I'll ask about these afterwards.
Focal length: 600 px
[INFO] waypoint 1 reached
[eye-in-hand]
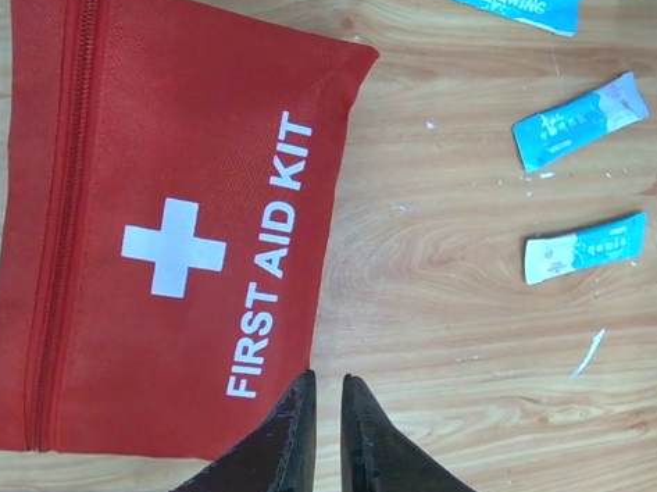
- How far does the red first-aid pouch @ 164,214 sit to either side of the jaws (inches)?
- 2.3 inches left
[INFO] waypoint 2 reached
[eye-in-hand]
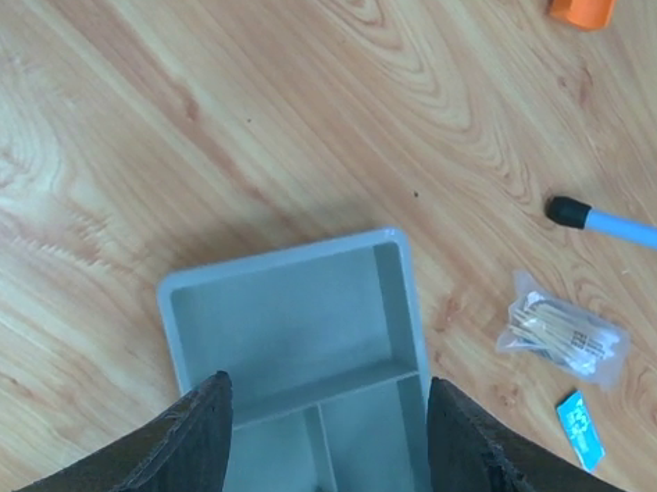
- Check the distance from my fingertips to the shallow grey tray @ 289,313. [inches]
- 8.4 inches
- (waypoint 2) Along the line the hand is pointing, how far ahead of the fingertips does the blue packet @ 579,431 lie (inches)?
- 6.0 inches
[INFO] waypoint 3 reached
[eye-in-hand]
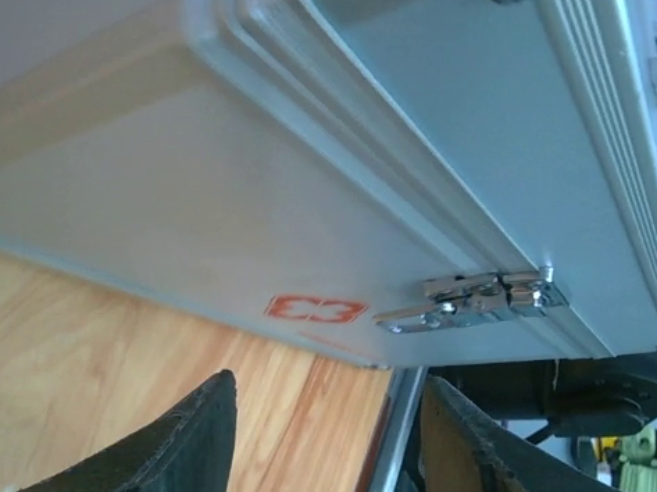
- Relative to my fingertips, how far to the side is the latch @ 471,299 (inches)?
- 1.7 inches right
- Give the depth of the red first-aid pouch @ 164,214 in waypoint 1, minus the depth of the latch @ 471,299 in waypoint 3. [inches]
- 1.4 inches
